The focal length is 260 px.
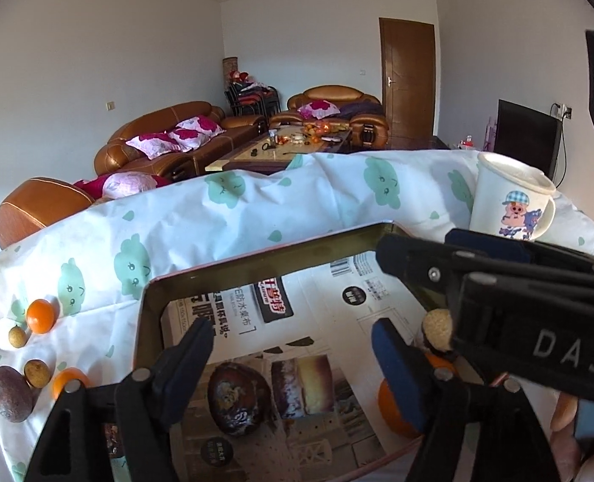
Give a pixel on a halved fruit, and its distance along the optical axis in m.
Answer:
(437, 329), 0.130 m

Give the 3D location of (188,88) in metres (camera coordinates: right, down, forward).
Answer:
(-1.521, -2.195, 2.993)

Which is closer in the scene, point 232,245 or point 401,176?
point 232,245

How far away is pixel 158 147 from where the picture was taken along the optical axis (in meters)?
1.940

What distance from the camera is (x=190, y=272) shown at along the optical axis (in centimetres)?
17.0

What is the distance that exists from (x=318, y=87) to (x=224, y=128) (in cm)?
161.3

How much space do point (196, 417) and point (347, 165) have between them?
0.911ft

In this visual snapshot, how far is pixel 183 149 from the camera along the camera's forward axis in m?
2.148

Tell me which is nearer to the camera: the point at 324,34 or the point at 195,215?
the point at 195,215

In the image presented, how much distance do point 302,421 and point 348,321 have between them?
0.261 ft

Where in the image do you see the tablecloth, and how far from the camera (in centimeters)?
[256, 215], 24.6 centimeters

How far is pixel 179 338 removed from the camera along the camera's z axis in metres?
0.168

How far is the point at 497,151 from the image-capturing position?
1489 millimetres

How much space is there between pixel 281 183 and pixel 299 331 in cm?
14.7

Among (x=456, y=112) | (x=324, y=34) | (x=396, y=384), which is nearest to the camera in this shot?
(x=396, y=384)

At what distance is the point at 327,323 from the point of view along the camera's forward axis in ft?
0.589

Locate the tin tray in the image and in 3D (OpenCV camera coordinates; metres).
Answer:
(148,304), at (-0.102, 0.042, 0.153)

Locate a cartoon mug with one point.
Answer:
[511, 198]

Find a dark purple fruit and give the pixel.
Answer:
(10, 394)

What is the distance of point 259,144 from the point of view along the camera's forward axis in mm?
1891

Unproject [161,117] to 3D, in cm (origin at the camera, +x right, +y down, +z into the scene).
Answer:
(-151.4, -141.9, 239.6)

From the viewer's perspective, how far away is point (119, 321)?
7.18 inches
